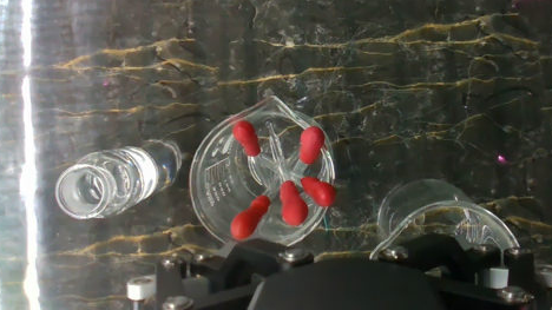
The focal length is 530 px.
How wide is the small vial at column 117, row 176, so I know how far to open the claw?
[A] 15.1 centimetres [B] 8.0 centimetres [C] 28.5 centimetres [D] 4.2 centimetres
[D]
